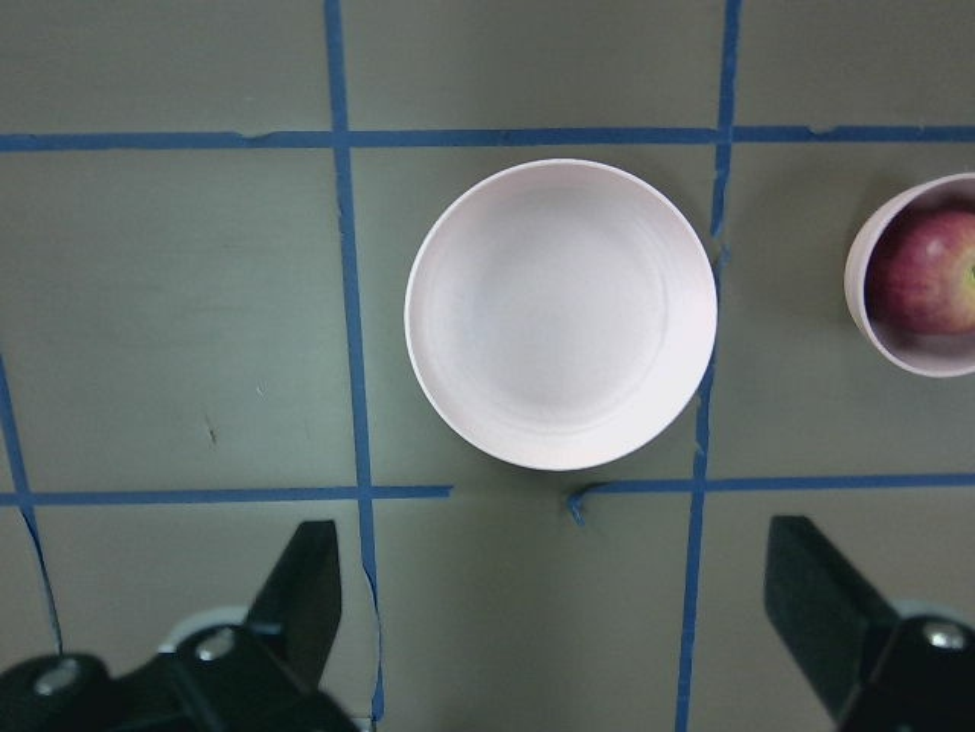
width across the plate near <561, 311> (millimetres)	197
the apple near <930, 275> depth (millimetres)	415
